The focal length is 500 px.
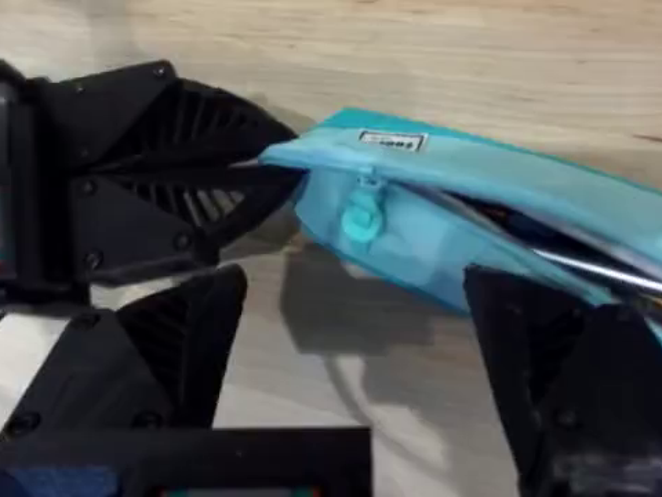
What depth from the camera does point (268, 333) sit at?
0.31 m

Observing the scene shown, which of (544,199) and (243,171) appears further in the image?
(243,171)

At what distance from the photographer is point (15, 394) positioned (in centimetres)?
36.2

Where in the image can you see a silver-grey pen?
[608, 271]

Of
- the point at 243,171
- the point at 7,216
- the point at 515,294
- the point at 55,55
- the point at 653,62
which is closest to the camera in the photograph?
the point at 515,294

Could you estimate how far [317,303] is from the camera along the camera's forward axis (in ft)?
0.98

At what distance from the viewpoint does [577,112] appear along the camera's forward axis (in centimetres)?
25.4

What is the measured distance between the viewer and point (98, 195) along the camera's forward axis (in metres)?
0.21

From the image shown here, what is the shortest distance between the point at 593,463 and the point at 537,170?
5.51 inches

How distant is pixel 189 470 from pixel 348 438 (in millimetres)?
30

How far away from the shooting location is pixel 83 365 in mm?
127

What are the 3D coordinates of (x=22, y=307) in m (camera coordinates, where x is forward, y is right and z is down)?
(0.194, -0.115, 0.022)

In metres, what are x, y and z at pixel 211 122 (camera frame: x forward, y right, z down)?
(0.224, -0.052, -0.056)

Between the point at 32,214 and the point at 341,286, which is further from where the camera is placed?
the point at 341,286

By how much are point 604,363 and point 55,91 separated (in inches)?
8.88

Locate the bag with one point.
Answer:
[539, 235]

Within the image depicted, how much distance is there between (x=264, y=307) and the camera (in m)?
0.31

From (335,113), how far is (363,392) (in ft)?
0.52

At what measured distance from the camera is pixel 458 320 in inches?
10.83
